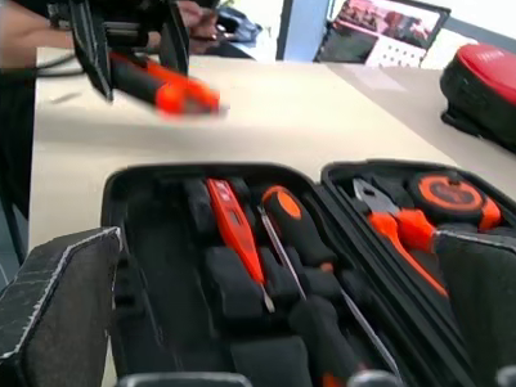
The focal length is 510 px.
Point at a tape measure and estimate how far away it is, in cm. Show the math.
Pixel: (447, 197)
Endpoints: (411, 194), (495, 204)
Span in the image = sqrt((495 - 411)^2 + (204 - 194)^2) = 85 px
Physical span: about 6.2 cm
Distance = focal length * physical span / span in the image = 510 * 6.2 / 85 = 37.2 cm
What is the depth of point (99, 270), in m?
0.090
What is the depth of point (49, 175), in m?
0.370
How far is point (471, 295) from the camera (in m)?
0.087
